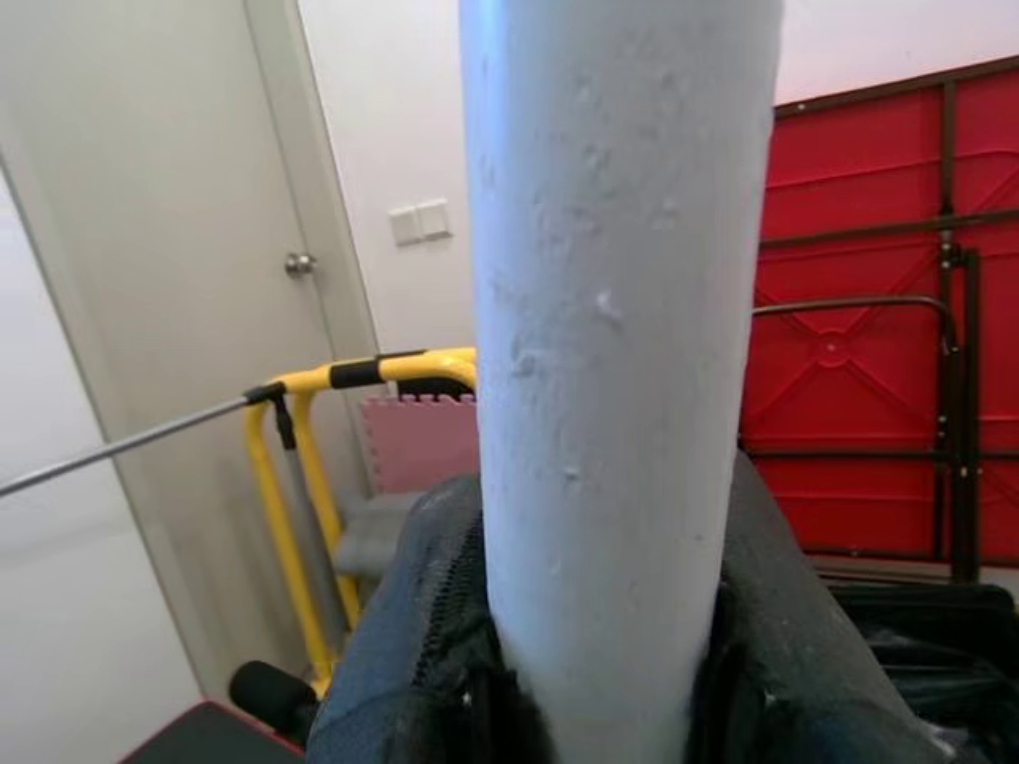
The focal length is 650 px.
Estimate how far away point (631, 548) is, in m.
0.059
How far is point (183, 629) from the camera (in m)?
1.091
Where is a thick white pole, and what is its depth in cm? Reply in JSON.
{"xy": [621, 115], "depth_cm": 5.1}
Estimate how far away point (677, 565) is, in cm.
6.0
